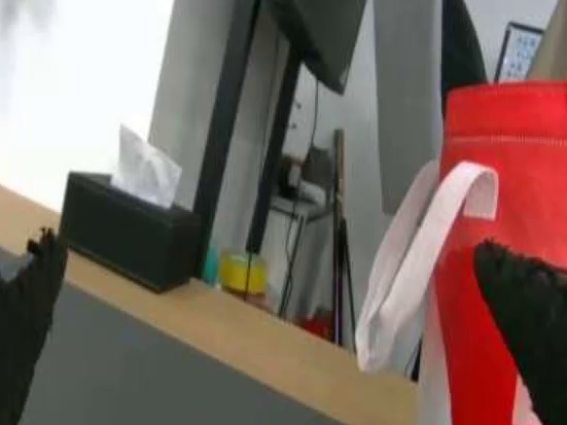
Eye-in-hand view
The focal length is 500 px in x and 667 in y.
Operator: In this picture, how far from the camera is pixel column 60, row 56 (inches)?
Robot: ~38.6in
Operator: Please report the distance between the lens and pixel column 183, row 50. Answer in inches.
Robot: ~39.6in
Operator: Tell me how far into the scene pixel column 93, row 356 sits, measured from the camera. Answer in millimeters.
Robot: ~499mm
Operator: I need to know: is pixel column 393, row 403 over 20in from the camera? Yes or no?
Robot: yes
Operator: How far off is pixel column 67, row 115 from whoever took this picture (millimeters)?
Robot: ~982mm
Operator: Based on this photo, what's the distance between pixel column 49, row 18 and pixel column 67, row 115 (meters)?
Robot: ~0.153m
